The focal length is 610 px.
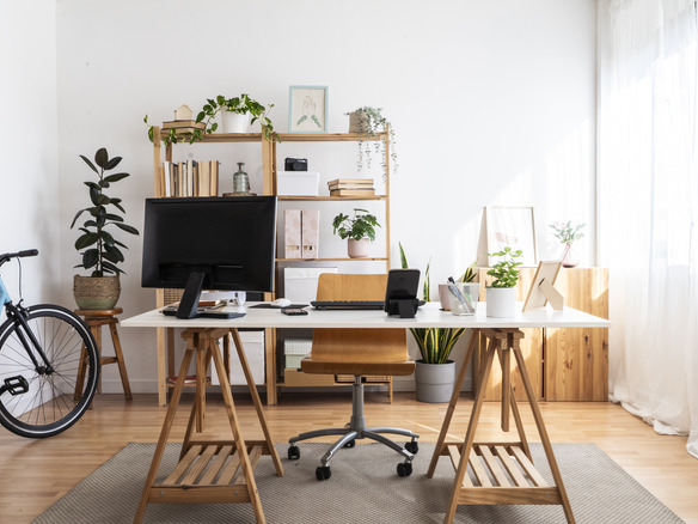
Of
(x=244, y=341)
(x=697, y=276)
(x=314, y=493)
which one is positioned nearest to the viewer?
(x=314, y=493)

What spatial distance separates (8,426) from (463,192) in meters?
3.12

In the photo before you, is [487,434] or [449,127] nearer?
[487,434]

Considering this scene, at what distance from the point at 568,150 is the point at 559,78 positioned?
50 cm

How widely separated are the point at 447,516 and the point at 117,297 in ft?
8.55

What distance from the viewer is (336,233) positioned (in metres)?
4.21

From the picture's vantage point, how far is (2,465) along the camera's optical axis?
276cm

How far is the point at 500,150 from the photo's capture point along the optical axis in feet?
14.1

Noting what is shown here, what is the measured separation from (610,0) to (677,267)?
1910mm

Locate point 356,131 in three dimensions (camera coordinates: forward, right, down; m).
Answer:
(3.93, 0.05, -0.84)

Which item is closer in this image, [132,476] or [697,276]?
[132,476]

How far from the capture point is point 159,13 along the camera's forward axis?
4.18m

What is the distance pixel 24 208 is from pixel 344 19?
2.48 meters

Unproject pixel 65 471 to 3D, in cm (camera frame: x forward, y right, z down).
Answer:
(269, -129, 95)

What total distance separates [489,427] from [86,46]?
3.65 metres

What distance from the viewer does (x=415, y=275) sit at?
7.73 feet

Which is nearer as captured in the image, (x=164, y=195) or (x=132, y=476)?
(x=132, y=476)

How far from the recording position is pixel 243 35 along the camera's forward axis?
4.20m

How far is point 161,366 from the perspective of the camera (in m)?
3.90

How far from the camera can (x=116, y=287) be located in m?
3.85

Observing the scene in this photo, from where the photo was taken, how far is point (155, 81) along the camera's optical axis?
419cm

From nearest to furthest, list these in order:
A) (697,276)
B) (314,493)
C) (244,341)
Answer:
(314,493), (697,276), (244,341)

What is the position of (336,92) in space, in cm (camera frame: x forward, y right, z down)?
(423, -9, -117)
